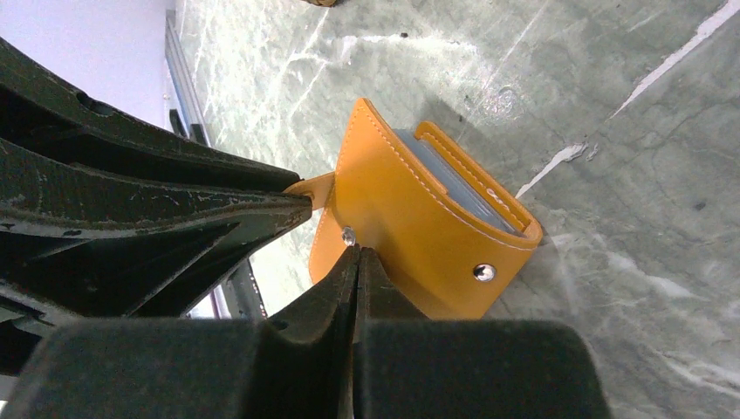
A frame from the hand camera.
which way from the gripper is the grey credit card at pixel x=461, y=192 in the image, left or right?
Options: right | left
=> right
For the grey credit card at pixel x=461, y=192 to reach the location of the orange card holder at pixel x=414, y=202, what distances along the camera's left/right, up/down and forward/back are needed?
=> Left by 0.6 in, down by 0.1 in, back by 0.0 in.
